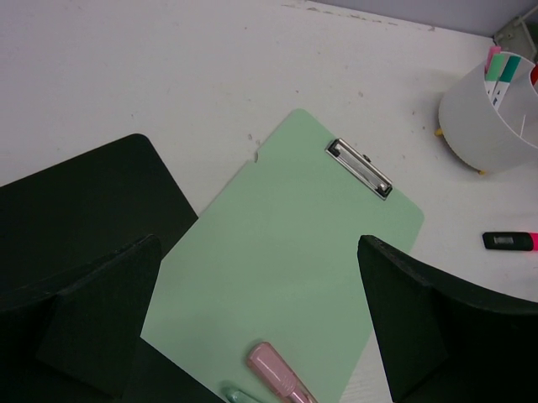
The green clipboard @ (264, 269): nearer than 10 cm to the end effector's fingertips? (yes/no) No.
